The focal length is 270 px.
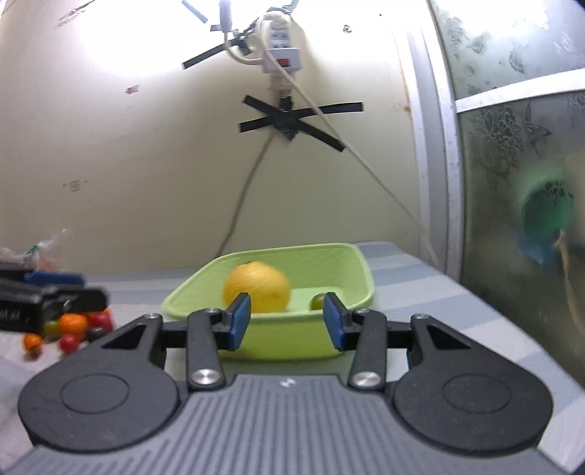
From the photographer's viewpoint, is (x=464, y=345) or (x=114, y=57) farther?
(x=114, y=57)

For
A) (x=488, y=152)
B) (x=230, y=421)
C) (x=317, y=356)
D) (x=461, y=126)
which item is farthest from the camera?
(x=461, y=126)

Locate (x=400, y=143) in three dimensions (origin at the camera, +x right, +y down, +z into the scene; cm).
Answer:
(22.8, -17.7, 48.3)

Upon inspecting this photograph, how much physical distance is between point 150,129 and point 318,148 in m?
0.339

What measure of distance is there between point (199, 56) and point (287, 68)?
19.7 centimetres

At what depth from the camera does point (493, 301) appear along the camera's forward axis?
1.176 feet

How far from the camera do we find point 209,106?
46.7 centimetres

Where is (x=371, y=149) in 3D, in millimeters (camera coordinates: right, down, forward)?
(167, -160, 487)

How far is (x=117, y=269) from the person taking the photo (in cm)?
53.7

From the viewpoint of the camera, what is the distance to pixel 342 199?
507mm

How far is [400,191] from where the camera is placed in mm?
504

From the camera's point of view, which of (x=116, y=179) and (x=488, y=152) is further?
(x=116, y=179)

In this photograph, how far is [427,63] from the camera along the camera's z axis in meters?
0.396

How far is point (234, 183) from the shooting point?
1.644ft

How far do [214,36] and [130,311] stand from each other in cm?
52.4

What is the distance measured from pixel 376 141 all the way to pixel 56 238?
0.791m

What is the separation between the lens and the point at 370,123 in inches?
18.70

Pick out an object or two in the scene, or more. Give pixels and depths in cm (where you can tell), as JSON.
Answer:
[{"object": "clear plastic bag", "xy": [44, 249]}, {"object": "frosted glass door", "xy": [519, 154]}, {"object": "big yellow-orange fruit", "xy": [258, 287], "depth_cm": 23.8}, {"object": "lime-green bin", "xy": [351, 263]}, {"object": "taped power strip", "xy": [282, 51], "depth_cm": 38.4}, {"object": "small green tomato", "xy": [317, 301]}]
